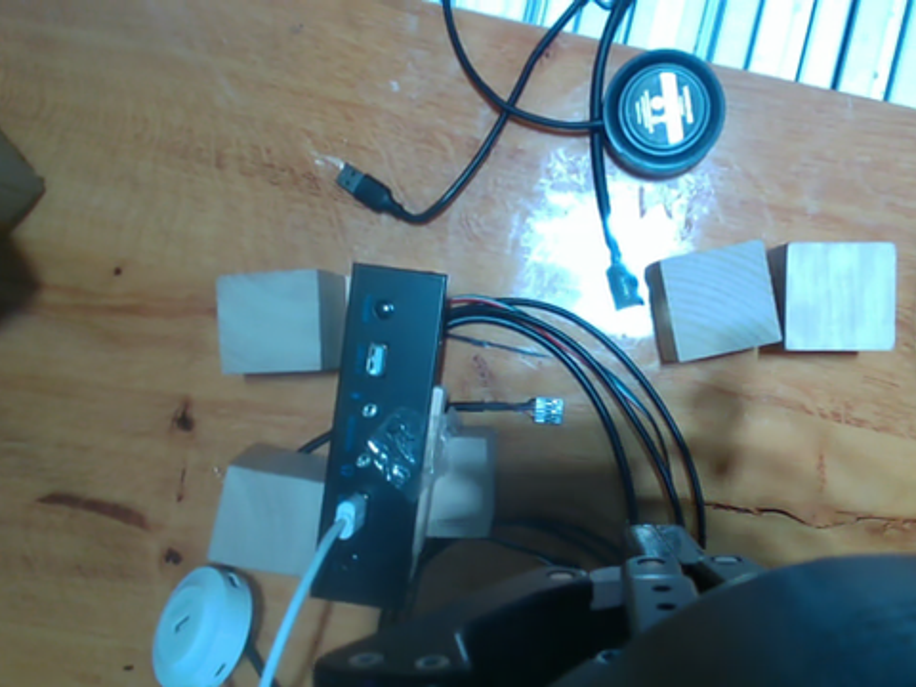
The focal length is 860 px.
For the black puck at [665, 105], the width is 5.9 centimetres.
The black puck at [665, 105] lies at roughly 42.6 centimetres from the camera.
